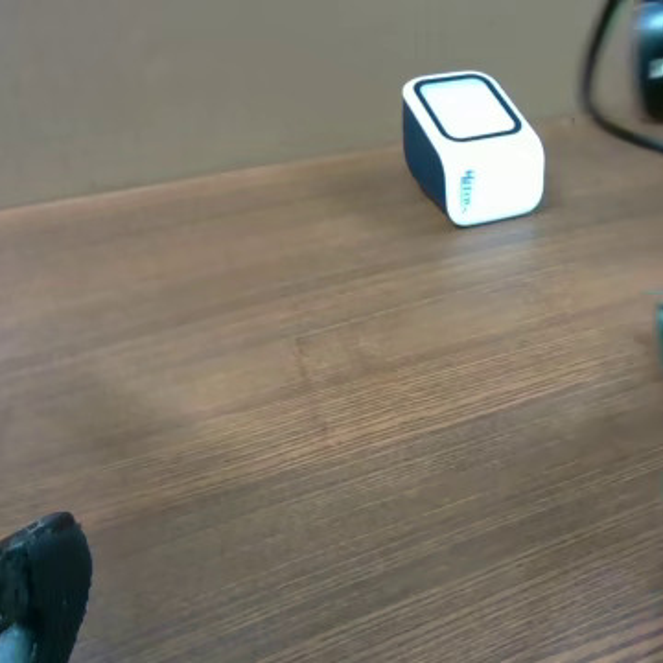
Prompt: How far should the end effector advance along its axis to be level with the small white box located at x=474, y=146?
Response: 16.1 in ahead.

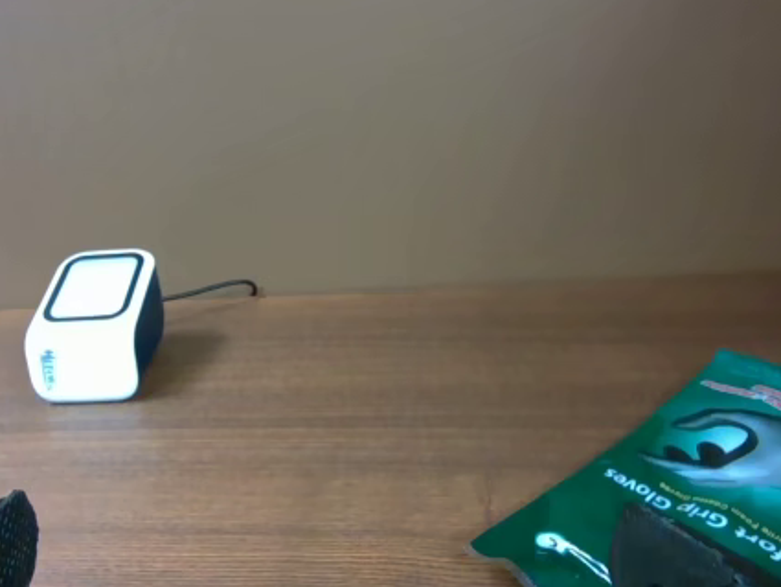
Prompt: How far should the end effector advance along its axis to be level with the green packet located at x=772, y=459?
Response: 8.0 in ahead.

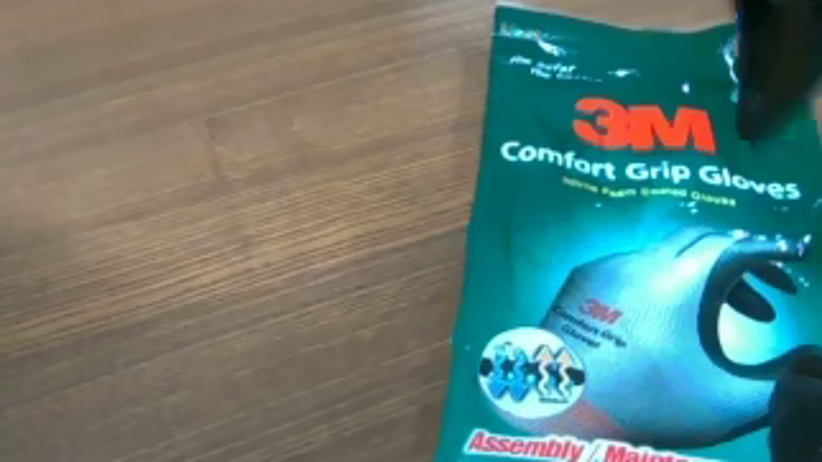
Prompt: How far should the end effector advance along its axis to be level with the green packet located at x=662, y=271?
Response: 6.6 in ahead.

